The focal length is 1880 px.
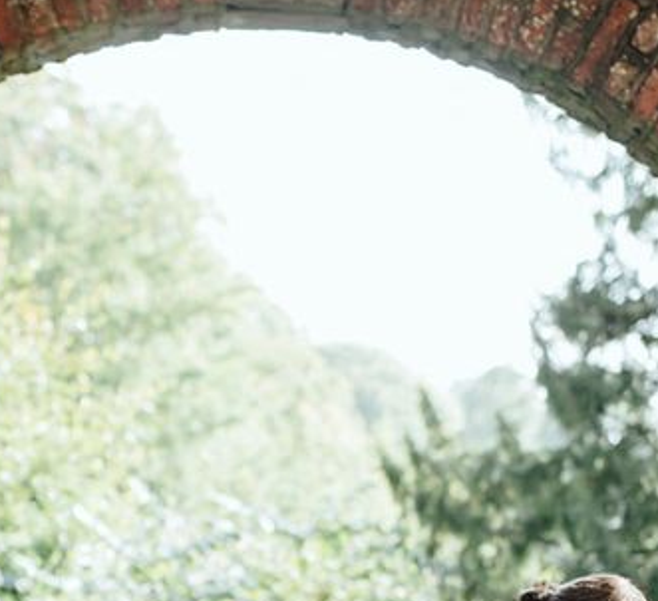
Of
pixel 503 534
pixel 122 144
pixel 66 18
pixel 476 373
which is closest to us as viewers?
pixel 66 18

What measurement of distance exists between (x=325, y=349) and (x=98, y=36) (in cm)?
2035

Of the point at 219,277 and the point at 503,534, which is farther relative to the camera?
the point at 219,277

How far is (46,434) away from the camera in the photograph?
11644mm

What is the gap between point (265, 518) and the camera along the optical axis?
9771mm

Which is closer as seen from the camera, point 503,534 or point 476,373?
point 503,534

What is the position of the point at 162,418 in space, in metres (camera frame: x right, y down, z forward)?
(-1.45, 1.02, 16.20)

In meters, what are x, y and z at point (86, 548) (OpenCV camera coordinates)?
(-1.24, 1.26, 9.52)

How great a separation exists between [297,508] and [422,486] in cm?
642

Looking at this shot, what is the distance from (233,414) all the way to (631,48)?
14009 millimetres

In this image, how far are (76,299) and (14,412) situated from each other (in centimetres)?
631

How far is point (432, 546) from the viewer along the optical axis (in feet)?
34.8

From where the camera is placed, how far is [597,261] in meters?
10.8

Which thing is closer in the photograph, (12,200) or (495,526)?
(495,526)

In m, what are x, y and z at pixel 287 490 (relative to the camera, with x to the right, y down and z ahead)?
(-0.41, 1.85, 18.25)

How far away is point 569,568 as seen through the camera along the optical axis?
10230 mm

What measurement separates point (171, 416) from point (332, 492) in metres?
1.78

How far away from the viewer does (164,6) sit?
493 centimetres

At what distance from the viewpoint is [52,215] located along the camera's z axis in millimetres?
18413

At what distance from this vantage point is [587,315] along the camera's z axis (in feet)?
35.2

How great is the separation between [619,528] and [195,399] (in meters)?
8.41

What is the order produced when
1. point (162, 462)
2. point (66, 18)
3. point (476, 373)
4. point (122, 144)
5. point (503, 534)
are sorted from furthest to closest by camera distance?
1. point (476, 373)
2. point (122, 144)
3. point (162, 462)
4. point (503, 534)
5. point (66, 18)

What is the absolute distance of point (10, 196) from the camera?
1838cm
